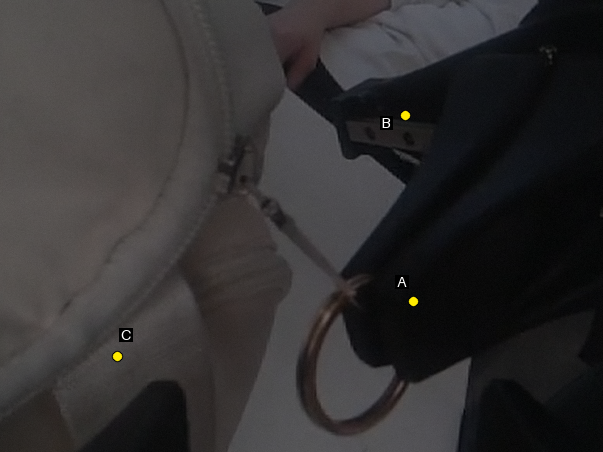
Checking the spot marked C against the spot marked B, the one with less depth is the spot marked C.
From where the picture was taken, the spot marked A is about 0.14 metres away.
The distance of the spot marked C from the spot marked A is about 0.06 metres.
